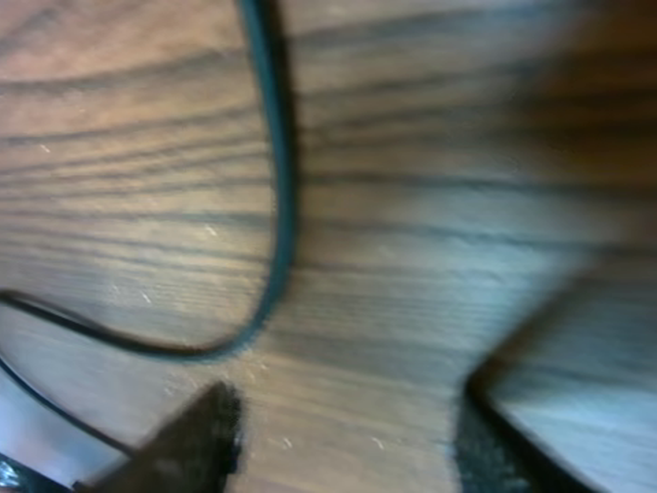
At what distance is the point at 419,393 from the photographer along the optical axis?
0.336 feet

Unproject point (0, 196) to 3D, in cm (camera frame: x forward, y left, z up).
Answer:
(13.6, 9.7, 1.5)

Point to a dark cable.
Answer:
(278,180)

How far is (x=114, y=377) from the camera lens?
0.633 feet

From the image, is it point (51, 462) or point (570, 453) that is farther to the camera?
point (51, 462)

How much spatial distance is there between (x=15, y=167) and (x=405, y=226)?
0.355 ft

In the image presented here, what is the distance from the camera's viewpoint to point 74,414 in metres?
0.271

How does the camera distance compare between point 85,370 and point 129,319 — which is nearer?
point 129,319

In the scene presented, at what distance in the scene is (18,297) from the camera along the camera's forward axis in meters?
0.184

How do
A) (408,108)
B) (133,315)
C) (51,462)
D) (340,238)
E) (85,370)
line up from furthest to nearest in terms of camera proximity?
(51,462) > (85,370) > (133,315) > (340,238) > (408,108)

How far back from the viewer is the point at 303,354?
11.4 centimetres

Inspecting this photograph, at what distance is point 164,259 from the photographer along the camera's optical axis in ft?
0.380

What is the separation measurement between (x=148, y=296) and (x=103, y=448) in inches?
8.77

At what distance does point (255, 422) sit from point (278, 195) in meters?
0.103

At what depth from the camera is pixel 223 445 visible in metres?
0.084

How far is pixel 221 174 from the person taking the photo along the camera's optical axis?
8.7cm

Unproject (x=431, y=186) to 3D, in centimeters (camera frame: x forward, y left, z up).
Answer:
(6.8, -1.6, 0.9)

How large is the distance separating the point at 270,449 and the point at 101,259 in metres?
0.091
